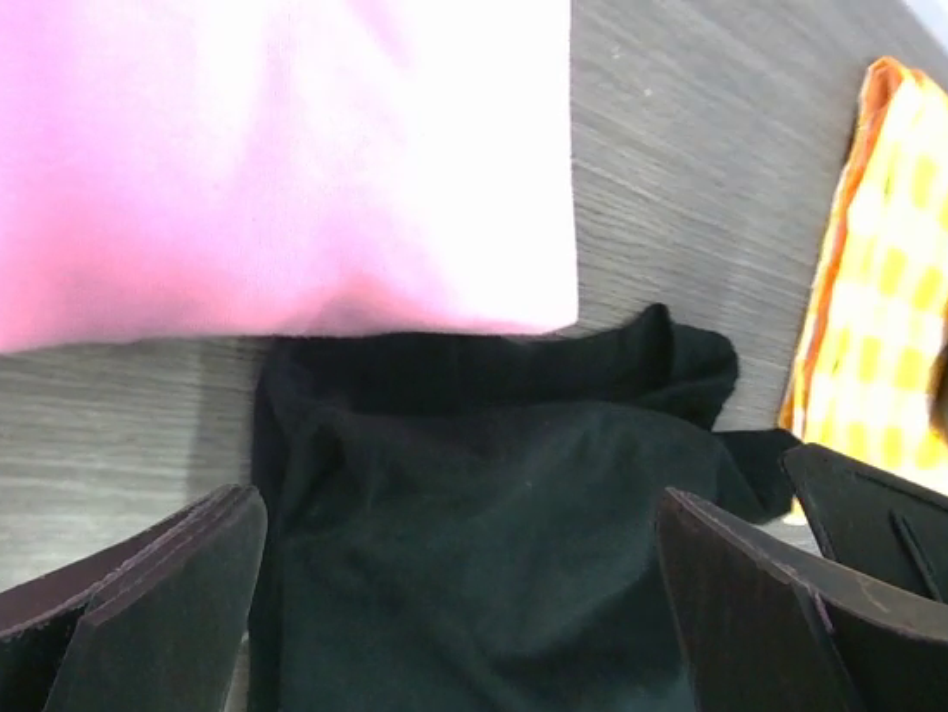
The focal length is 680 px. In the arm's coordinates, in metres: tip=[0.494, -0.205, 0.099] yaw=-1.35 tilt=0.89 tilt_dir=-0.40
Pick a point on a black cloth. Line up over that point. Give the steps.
Black cloth: at (467, 655)
Where the gripper would land: (385, 469)
Error right in the image ≈ 0.027 m
Error up in the image ≈ -0.062 m
Image right, in the arm's axes = (cos(yaw), sin(yaw)) = (cos(-1.35), sin(-1.35)) = (0.219, -0.976)
Image up, in the arm's axes = (-sin(yaw), cos(yaw)) = (0.976, 0.219)
Move = error right × image right + error up × image up = 0.027 × (0.219, -0.976) + (-0.062) × (0.976, 0.219) = (-0.055, -0.040) m
Target = tip + move = (0.494, -0.205) + (-0.055, -0.040) = (0.439, -0.245) m
Length of the move = √((-0.055)² + (-0.040)²) = 0.068 m
Lined up before moving (within 0.02 m)? 0.068 ≥ 0.02, so no
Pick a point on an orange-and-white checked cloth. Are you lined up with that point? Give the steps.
Orange-and-white checked cloth: at (928, 177)
Where the gripper would land: (385, 469)
Error right in the image ≈ 0.355 m
Error up in the image ≈ 0.106 m
Image right, in the arm's axes = (cos(yaw), sin(yaw)) = (cos(-1.35), sin(-1.35)) = (0.219, -0.976)
Image up, in the arm's axes = (-sin(yaw), cos(yaw)) = (0.976, 0.219)
Move = error right × image right + error up × image up = 0.355 × (0.219, -0.976) + 0.106 × (0.976, 0.219) = (0.181, -0.323) m
Target = tip + move = (0.494, -0.205) + (0.181, -0.323) = (0.675, -0.528) m
Length of the move = √(0.181² + (-0.323)²) = 0.370 m
Lined up (within 0.02 m)? 0.370 ≥ 0.02, so no
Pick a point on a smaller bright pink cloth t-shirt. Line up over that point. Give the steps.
Smaller bright pink cloth t-shirt: at (149, 168)
Where the gripper would land: (385, 469)
Error right in the image ≈ -0.046 m
Error up in the image ≈ 0.073 m
Image right, in the arm's axes = (cos(yaw), sin(yaw)) = (cos(-1.35), sin(-1.35)) = (0.219, -0.976)
Image up, in the arm's axes = (-sin(yaw), cos(yaw)) = (0.976, 0.219)
Move = error right × image right + error up × image up = -0.046 × (0.219, -0.976) + 0.073 × (0.976, 0.219) = (0.061, 0.061) m
Target = tip + move = (0.494, -0.205) + (0.061, 0.061) = (0.555, -0.144) m
Length of the move = √(0.061² + 0.061²) = 0.086 m
Lined up before moving (within 0.02 m)? 0.086 ≥ 0.02, so no
